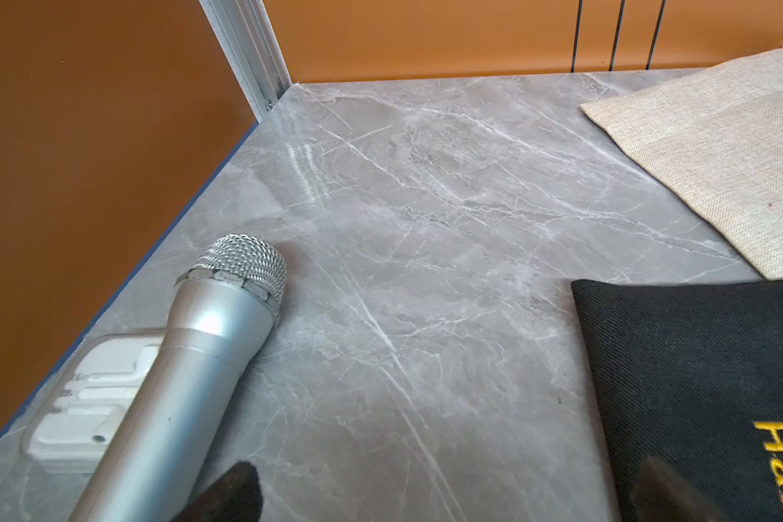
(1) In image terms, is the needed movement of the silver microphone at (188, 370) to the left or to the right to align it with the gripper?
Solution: right
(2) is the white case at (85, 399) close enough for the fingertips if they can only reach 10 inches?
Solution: yes
